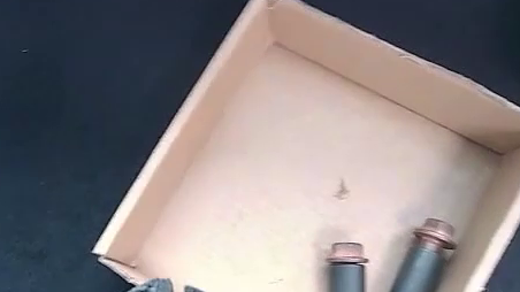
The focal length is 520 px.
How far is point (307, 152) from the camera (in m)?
0.282
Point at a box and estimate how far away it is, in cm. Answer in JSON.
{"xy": [315, 136], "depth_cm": 28.3}
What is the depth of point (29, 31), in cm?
32.2
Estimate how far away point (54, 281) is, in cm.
29.1
